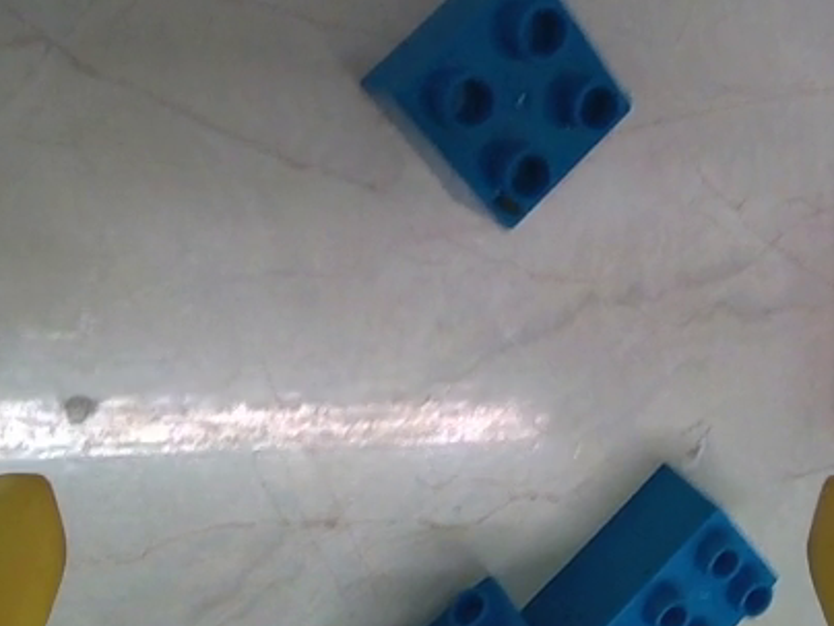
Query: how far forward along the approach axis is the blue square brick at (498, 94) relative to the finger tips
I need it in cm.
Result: 5.5
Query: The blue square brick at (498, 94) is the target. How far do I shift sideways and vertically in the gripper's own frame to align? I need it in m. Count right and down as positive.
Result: [0.010, -0.033]
